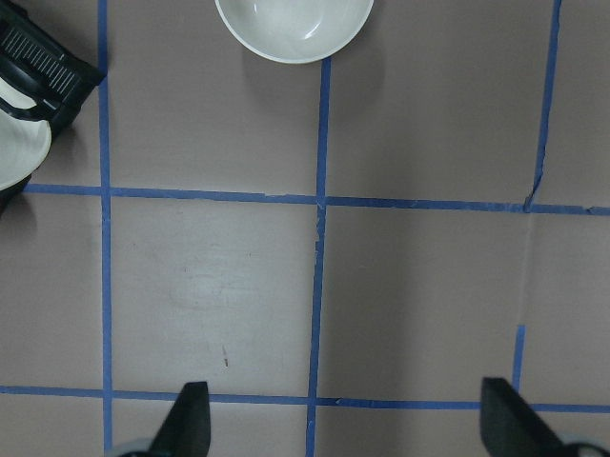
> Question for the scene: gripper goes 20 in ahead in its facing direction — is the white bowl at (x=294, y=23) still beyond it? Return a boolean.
false
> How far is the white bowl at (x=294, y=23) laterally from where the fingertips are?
left 29 mm
